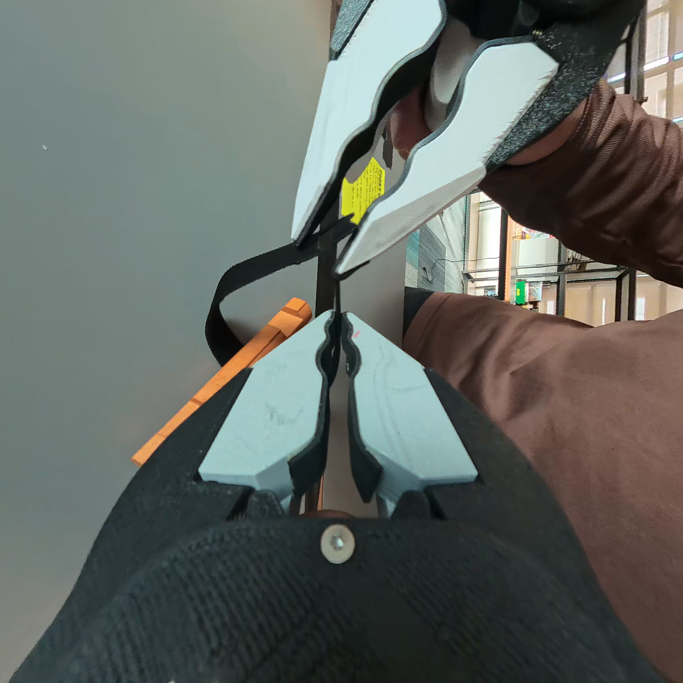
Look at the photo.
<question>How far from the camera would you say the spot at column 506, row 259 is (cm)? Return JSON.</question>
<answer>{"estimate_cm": 231.0}</answer>
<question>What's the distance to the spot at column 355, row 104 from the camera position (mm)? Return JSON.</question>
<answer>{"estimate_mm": 103}</answer>
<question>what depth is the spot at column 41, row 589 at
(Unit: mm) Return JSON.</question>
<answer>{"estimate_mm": 100}</answer>
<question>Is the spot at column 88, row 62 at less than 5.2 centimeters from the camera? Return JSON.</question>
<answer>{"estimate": false}</answer>
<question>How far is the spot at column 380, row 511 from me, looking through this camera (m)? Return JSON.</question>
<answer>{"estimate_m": 0.314}</answer>
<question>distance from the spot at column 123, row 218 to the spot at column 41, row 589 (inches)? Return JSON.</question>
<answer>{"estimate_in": 5.4}</answer>
